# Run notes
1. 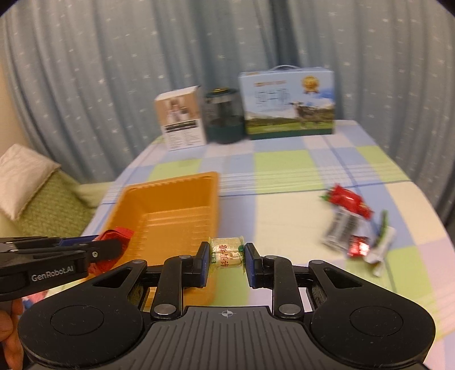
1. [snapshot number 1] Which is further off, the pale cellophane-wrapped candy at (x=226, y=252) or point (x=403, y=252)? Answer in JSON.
{"answer": "point (x=403, y=252)"}
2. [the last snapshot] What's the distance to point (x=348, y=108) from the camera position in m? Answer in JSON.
{"answer_m": 0.696}
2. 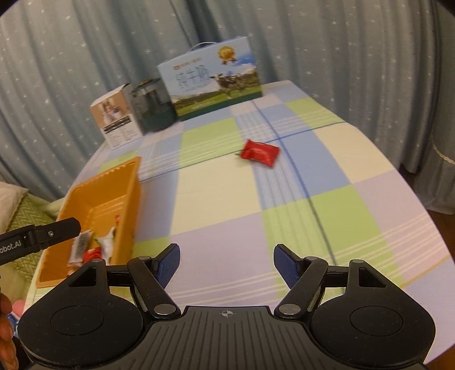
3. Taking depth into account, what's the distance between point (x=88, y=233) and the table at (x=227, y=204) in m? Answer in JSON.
{"answer_m": 0.294}
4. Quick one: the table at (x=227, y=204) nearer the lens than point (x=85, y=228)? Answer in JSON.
{"answer": true}
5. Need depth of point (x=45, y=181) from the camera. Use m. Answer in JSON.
{"answer_m": 1.007}
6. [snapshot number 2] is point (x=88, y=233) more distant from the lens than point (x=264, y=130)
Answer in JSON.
{"answer": false}
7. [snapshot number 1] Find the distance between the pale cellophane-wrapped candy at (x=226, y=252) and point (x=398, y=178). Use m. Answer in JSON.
{"answer_m": 0.486}
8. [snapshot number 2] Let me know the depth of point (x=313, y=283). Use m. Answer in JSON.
{"answer_m": 0.071}
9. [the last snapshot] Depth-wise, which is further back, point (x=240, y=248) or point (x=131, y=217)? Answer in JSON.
{"answer": "point (x=131, y=217)"}
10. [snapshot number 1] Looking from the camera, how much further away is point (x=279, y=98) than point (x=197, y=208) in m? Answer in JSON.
{"answer_m": 0.115}
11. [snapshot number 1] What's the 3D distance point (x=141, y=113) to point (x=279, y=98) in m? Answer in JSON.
{"answer_m": 0.634}
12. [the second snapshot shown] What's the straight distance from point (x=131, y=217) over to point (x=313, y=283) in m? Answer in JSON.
{"answer_m": 0.333}
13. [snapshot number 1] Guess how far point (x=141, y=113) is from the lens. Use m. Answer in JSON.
{"answer_m": 0.866}
